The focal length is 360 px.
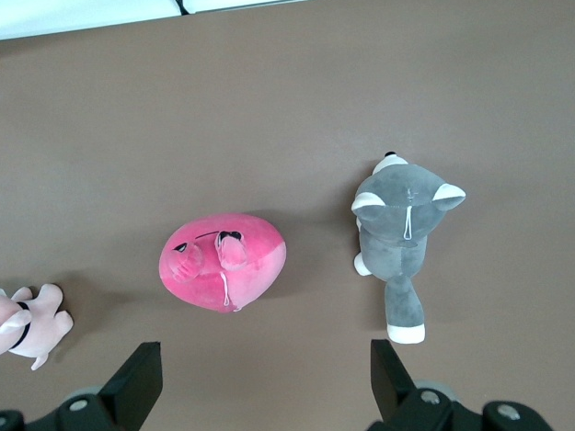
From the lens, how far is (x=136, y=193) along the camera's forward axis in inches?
24.50

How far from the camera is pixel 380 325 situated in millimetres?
617

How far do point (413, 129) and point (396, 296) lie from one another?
0.901 feet

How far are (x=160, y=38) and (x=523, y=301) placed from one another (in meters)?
0.76

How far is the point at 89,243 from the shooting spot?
635mm

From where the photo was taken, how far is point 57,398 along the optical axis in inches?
26.17

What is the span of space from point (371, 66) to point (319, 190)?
0.22m

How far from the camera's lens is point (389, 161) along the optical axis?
0.50m

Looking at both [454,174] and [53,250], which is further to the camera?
[53,250]

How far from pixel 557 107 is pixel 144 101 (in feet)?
2.23

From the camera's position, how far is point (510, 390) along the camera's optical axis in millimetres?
612

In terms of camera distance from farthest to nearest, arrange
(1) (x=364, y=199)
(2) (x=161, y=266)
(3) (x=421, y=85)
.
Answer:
(3) (x=421, y=85), (2) (x=161, y=266), (1) (x=364, y=199)

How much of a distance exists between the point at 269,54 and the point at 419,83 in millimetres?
252

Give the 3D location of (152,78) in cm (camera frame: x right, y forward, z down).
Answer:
(-23.0, 60.4, -23.3)

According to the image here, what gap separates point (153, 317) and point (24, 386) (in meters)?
0.29

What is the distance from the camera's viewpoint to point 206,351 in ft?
2.10

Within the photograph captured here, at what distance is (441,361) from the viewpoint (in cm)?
61.6

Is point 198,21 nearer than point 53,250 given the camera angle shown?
Yes

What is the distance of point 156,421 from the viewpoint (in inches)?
25.85

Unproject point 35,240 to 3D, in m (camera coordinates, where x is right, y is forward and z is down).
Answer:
(-0.455, 0.641, 0.045)

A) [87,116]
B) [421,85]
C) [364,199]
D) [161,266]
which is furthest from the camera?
[87,116]

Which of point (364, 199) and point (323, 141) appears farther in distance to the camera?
point (323, 141)

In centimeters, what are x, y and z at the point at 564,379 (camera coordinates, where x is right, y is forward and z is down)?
(47.8, 60.4, 28.4)
